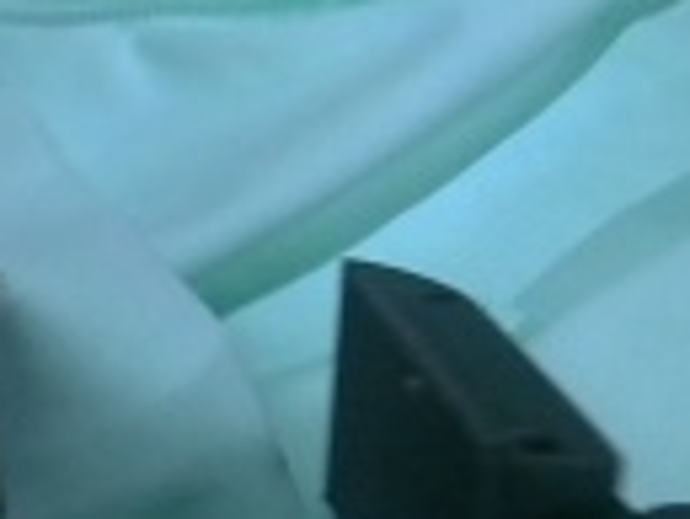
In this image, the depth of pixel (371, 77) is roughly 144 mm.
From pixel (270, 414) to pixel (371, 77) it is 49 mm.
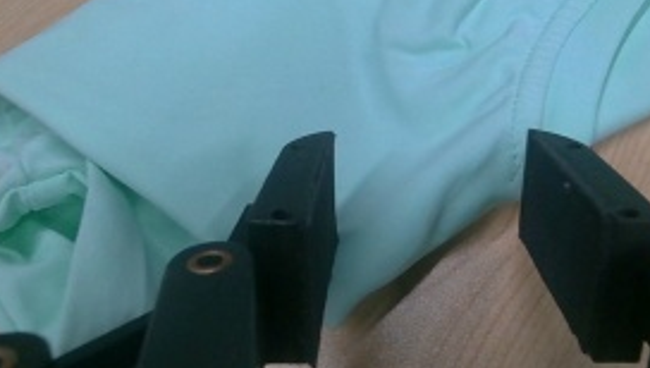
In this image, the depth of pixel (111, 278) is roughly 101 mm.
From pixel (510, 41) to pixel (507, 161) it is 44 mm.
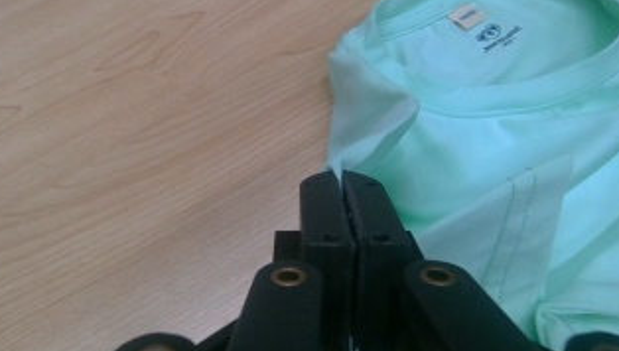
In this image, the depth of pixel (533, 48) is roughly 207 mm.
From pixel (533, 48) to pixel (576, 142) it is 54 mm.
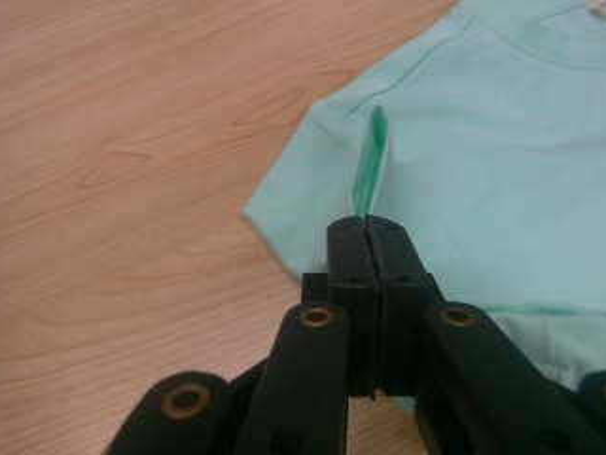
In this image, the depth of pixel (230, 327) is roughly 139 mm.
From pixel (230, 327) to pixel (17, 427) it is 72 mm.
